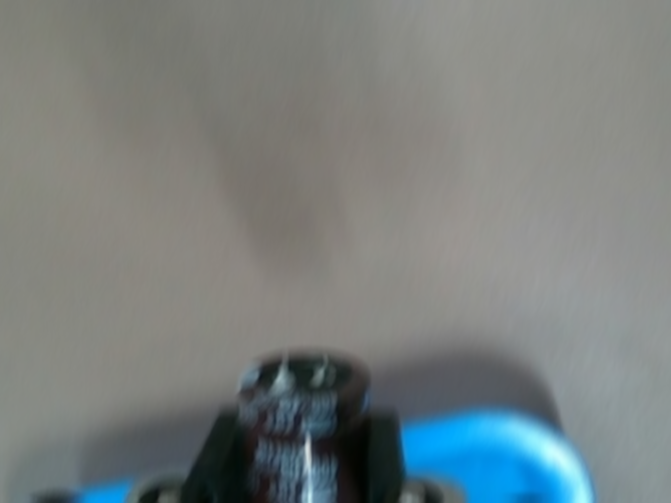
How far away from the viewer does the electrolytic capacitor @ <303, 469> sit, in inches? 5.2 inches
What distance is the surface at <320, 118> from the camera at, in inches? 9.7 inches
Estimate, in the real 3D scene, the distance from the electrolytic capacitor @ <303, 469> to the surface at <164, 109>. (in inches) 6.8 inches
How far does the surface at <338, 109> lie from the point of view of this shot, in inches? 9.6 inches
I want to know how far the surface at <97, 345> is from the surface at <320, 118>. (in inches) 5.6 inches
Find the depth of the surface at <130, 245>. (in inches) 10.7 inches
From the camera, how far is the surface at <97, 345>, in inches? 11.2 inches
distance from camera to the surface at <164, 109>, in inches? 10.1 inches
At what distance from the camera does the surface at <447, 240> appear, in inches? 9.7 inches
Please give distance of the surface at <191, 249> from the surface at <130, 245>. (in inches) 1.1 inches
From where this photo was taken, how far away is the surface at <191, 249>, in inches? 10.5 inches
